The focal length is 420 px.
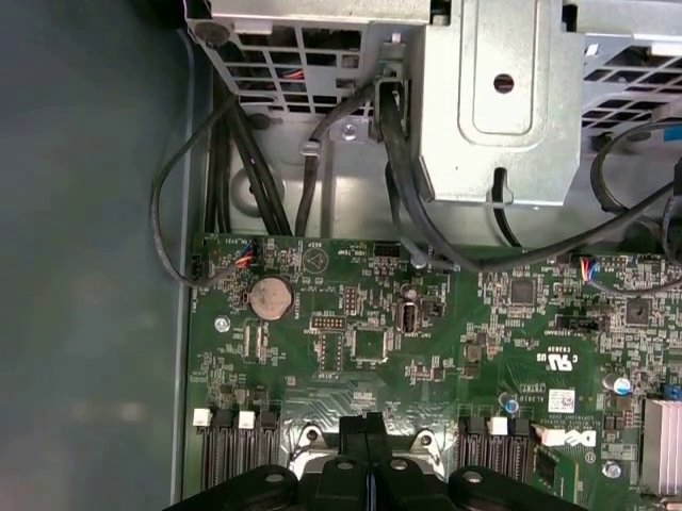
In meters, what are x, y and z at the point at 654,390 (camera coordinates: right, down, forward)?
(0.157, 0.065, 0.207)

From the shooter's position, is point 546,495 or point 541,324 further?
point 541,324

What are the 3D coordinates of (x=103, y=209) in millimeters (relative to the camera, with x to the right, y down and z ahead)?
(-74, -16, 133)

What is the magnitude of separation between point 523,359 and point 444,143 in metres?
0.131

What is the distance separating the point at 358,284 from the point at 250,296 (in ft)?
0.171

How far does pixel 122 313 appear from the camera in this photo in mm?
147

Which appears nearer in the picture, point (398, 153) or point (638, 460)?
point (398, 153)

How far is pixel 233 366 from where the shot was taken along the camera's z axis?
0.207 meters

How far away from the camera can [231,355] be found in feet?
0.679

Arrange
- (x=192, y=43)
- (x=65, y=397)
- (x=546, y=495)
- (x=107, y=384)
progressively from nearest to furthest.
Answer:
(x=546, y=495)
(x=65, y=397)
(x=107, y=384)
(x=192, y=43)

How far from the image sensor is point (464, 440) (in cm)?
20.4

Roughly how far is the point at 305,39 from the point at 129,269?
0.331ft

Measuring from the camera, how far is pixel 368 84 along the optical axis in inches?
6.75

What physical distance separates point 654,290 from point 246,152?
8.32 inches

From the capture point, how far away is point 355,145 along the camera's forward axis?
22.0 centimetres

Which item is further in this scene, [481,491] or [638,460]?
[638,460]

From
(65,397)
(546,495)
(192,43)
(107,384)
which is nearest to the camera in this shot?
(546,495)

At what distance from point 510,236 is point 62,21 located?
0.635ft

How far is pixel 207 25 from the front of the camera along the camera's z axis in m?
0.133

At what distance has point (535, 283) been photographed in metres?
0.207

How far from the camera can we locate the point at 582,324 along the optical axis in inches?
7.87

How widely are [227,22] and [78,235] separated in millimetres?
79

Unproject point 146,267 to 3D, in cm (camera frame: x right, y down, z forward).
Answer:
(-7.5, 0.3, 16.5)
